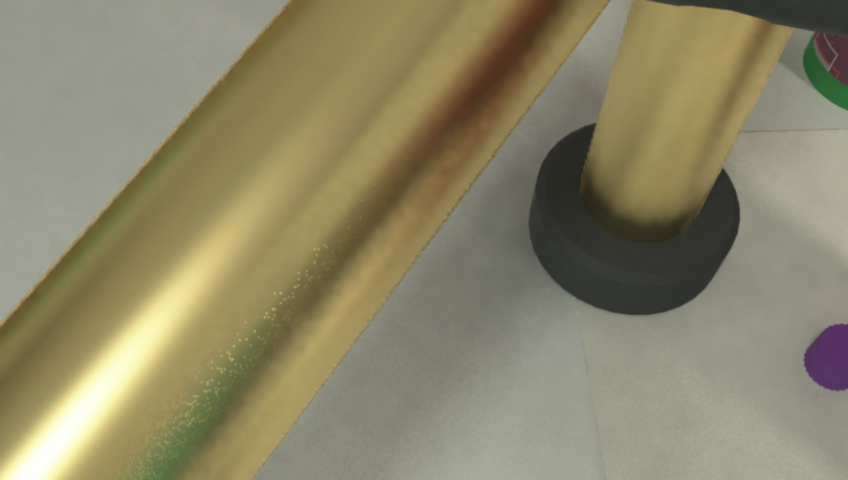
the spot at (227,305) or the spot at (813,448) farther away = the spot at (813,448)
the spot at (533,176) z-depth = 44.7 centimeters
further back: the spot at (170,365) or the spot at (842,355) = the spot at (842,355)
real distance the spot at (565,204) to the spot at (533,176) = 5.8 centimeters
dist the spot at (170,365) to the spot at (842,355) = 32.3 centimeters
